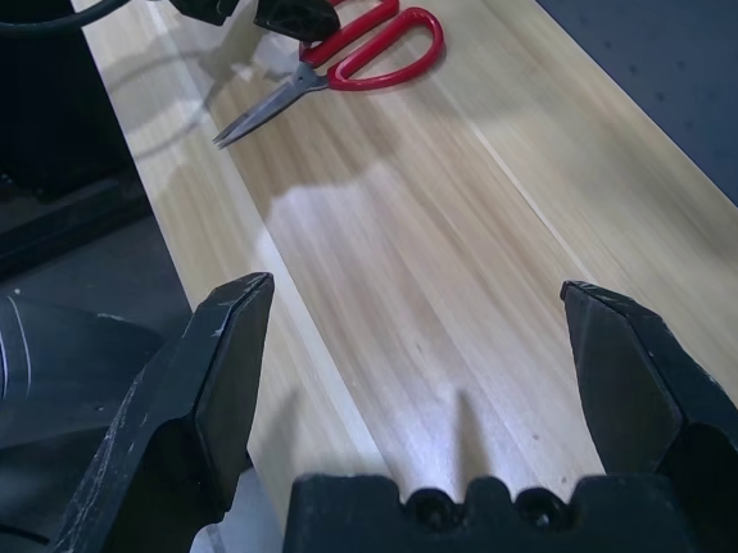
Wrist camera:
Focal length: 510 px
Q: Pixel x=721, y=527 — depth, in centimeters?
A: 7.4 cm
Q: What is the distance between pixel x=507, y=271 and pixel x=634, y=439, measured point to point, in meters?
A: 0.185 m
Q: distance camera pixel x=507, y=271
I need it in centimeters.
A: 27.1 cm
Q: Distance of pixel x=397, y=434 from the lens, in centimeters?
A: 23.9 cm
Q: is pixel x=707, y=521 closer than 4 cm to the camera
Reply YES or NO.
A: NO
